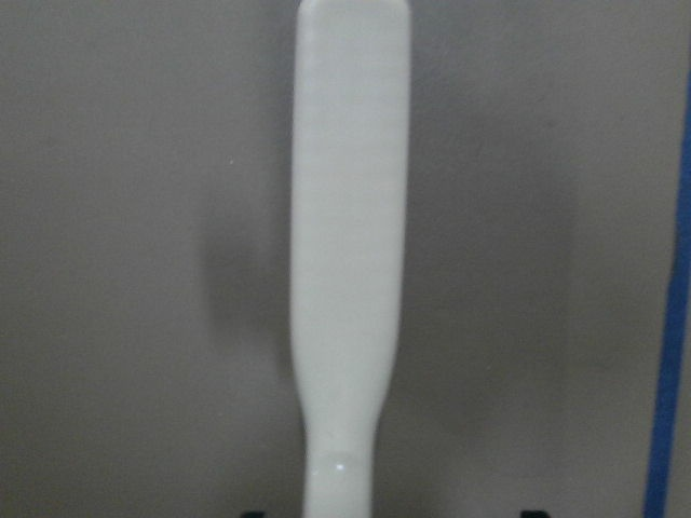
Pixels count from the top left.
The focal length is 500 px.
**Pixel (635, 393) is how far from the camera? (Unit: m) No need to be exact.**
0.22 meters

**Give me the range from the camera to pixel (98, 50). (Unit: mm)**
222 millimeters

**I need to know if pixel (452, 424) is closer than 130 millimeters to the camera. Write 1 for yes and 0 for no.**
0

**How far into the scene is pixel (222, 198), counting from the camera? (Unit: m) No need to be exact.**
0.22 meters

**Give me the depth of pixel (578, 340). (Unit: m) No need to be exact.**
0.22 meters

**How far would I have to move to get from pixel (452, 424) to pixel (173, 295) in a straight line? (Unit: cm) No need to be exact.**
14 centimeters

